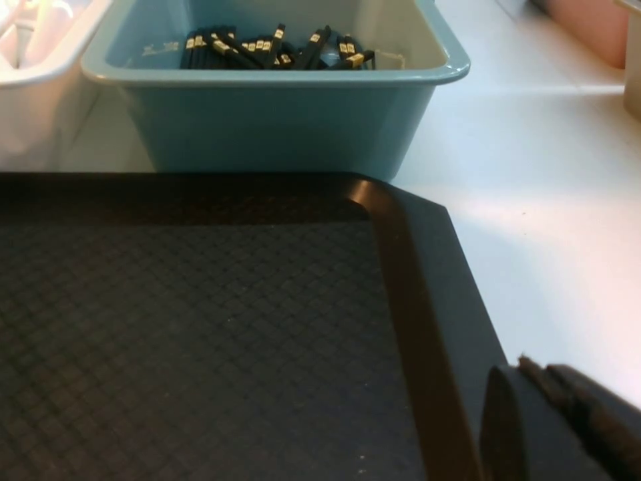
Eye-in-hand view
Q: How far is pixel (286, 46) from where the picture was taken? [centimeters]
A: It's 56.4 cm away.
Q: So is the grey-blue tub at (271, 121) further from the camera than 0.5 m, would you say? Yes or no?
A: No
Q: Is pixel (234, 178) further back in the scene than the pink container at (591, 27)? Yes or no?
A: No
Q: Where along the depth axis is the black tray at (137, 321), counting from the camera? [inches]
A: Close to 12.0 in.
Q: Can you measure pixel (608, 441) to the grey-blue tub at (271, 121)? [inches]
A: 12.1 in or so.
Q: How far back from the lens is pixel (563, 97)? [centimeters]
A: About 52.2 cm.
